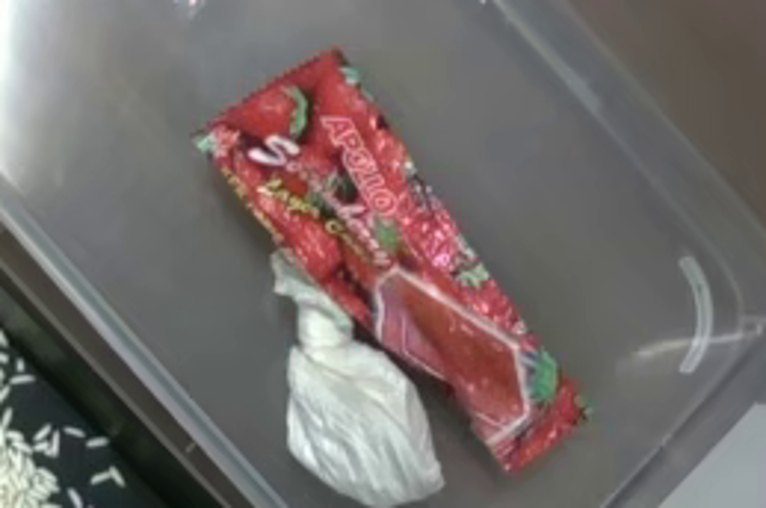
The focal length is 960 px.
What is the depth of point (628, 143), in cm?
31.8
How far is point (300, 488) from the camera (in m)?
0.283
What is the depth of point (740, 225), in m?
0.315
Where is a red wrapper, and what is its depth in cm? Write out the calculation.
Pixel: (306, 152)
Endpoints: (263, 90), (542, 449)
Size in pixels = √((542 − 263)² + (449 − 90)²) = 455 px
True size ≈ 13.4 cm
Distance = focal length × true size ÷ size in pixels = 960 × 13.4 ÷ 455 = 28.3 cm
